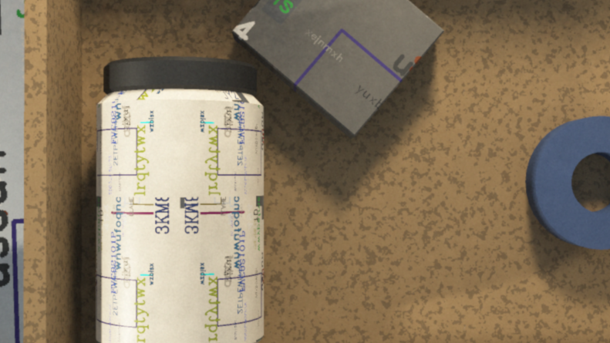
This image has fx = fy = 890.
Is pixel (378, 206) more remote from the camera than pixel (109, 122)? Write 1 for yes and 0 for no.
1

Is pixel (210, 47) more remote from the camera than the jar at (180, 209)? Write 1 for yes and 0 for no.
1

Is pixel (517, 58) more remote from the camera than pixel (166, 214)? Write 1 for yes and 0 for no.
1

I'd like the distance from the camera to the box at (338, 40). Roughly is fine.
approx. 45 cm

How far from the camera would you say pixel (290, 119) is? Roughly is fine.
approx. 48 cm

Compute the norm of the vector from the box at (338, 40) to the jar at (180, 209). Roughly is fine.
approx. 12 cm

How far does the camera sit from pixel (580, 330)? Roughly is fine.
approx. 48 cm

